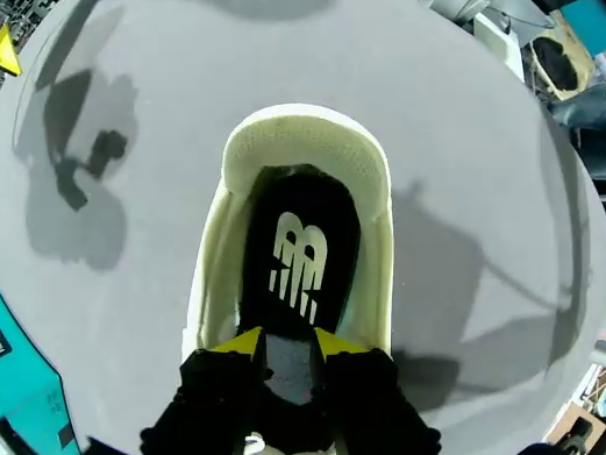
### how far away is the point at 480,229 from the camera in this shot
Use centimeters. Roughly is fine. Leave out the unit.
18

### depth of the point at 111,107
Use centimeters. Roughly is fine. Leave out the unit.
16

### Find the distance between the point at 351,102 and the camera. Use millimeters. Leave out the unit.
173

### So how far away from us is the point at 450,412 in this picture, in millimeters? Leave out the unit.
179

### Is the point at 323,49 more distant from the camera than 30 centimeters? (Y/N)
N.

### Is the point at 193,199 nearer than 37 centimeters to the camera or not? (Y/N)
Y.

